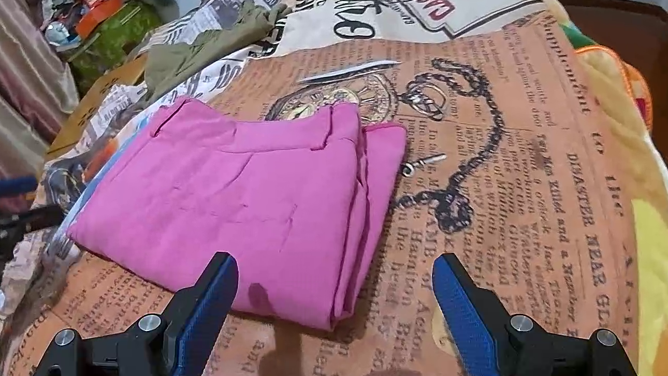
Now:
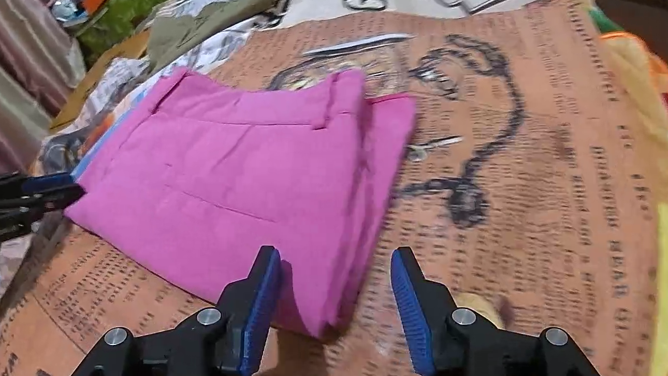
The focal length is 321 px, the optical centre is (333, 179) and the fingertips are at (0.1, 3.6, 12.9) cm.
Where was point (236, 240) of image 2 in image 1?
[242, 253]
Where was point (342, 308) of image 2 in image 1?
[348, 303]
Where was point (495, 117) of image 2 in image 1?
[478, 134]
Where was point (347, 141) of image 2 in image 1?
[346, 163]
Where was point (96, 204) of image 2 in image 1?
[103, 226]
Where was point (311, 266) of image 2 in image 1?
[321, 269]
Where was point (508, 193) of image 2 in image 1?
[490, 200]
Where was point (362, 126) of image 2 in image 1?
[358, 150]
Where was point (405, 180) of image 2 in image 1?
[397, 194]
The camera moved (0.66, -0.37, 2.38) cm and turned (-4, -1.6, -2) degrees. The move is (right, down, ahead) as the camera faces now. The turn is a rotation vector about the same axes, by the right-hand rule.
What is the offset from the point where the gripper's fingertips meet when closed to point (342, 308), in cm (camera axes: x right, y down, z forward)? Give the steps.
In image 1: (348, 303)
Lens distortion: small
With the camera's turn undone = (348, 303) rotated by (4, 1.6, 2) degrees = (353, 279)
Parallax in y = 279 - 308 = -29 px
Pixels from centre = 279 - 179 = 100 px
Depth = (focal length × move down - pixels from centre × move ahead) / parallax = (321 × (-0.37) - 100 × 2.38) / (-29) = (-118.77 - 238) / (-29) = -356.77 / (-29) = 12.3 cm
Right of the camera ≈ 0.3 cm
Down from the camera ≈ 5.3 cm
From the fingertips = (right, down, depth) - fingertips = (0.3, 5.3, 12.3) - (0.1, 3.6, 12.9) = (0.2, 1.7, -0.6) cm
Between the fingers? maybe
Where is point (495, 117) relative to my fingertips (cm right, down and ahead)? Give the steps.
In image 1: (478, 134)
Lens distortion: too large to triangulate
Depth by eye ≈ 20.6 cm
Right of the camera ≈ 11.6 cm
Down from the camera ≈ -4.4 cm
From the fingertips = (right, down, depth) - fingertips = (11.6, -4.4, 20.6) - (0.1, 3.6, 12.9) = (11.5, -8.0, 7.7) cm
Between the fingers? no
